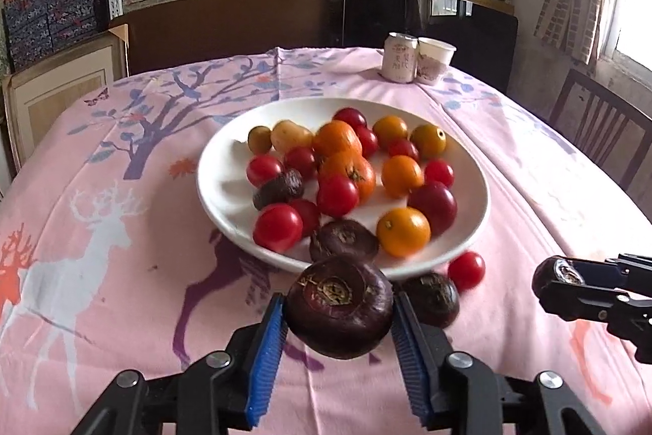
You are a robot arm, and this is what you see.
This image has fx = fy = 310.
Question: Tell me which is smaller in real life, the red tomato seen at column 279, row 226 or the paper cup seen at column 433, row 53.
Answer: The red tomato

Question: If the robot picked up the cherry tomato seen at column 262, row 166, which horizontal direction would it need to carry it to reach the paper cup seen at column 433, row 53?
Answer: Right

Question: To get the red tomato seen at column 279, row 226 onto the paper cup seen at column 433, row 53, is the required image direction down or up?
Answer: Up

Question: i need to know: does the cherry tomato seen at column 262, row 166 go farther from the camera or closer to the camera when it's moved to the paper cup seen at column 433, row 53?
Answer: Farther

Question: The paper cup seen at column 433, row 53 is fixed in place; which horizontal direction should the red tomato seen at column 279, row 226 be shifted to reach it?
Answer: Right

